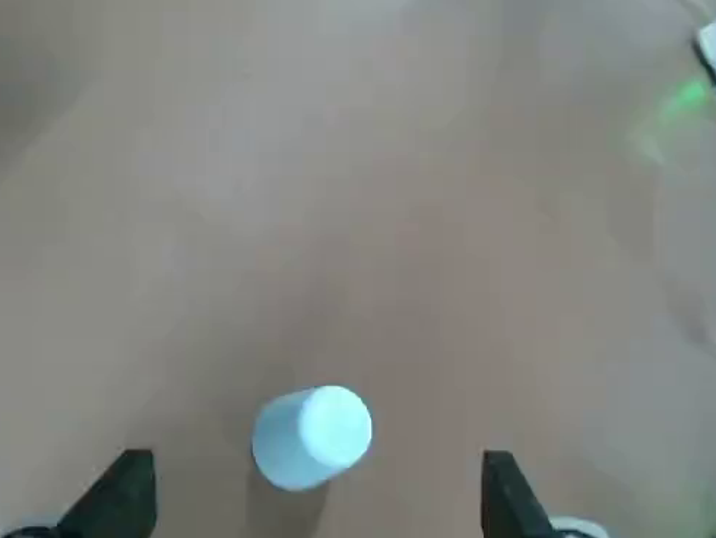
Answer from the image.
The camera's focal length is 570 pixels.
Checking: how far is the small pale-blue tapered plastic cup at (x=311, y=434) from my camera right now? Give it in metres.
0.386 m
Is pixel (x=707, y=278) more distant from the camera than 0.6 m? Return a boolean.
True
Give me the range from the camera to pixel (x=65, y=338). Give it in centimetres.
41.4 cm
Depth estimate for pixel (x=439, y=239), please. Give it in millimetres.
619 mm
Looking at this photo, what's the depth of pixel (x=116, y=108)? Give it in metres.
0.508 m
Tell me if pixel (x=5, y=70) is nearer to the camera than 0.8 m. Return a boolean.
True
